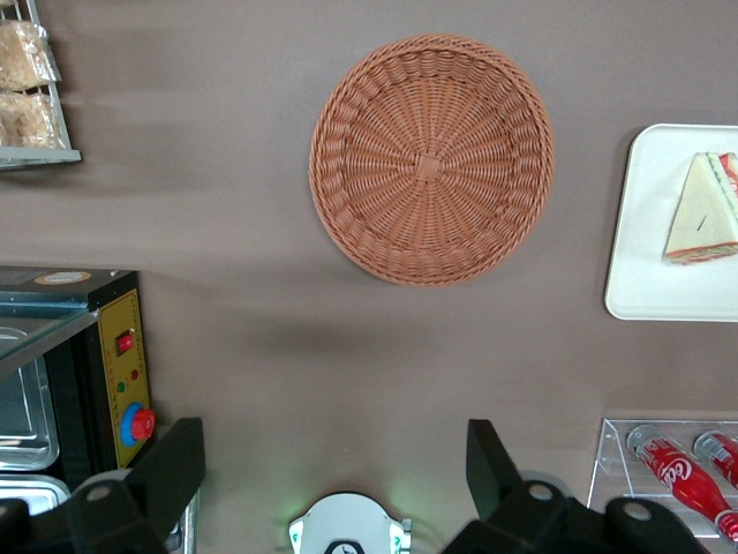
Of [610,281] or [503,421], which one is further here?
[503,421]

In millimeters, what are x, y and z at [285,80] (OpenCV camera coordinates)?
(-109, -255, 561)

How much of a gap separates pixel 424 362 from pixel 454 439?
141 millimetres

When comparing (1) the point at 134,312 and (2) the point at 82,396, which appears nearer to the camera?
(2) the point at 82,396

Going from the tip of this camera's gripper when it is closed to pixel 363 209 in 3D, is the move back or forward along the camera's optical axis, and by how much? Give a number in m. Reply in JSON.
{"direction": "forward", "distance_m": 0.426}

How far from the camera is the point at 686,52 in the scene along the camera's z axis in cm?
55.5

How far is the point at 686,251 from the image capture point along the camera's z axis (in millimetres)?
578

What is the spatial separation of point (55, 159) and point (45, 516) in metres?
0.591

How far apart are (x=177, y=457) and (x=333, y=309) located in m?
0.513

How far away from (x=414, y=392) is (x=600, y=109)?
46.5cm

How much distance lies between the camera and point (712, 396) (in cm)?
68.2

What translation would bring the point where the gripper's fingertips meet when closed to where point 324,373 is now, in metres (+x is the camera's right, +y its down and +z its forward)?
(-0.059, 0.082, 0.506)

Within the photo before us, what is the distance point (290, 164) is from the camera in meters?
0.588

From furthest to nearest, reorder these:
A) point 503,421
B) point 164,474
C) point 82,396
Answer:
point 503,421 > point 82,396 > point 164,474

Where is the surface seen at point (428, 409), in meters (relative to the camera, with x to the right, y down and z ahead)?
(0.086, 0.193, 0.686)

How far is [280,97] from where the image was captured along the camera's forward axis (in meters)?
0.566

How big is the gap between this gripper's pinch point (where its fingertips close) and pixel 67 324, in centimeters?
44.6

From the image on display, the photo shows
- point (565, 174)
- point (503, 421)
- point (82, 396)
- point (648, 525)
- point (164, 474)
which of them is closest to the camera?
point (648, 525)

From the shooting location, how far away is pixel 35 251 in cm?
61.7

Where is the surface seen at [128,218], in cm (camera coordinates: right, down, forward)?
(-33.2, -8.8, 60.7)

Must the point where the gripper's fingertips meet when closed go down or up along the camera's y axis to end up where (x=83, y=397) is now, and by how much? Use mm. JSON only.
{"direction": "down", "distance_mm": 85}

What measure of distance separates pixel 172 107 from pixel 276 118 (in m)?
0.133

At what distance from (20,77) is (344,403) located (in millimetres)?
581

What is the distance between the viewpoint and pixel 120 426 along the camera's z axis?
582mm

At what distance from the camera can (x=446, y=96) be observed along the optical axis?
552 millimetres

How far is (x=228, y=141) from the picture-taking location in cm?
58.0

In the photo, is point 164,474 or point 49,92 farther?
point 49,92
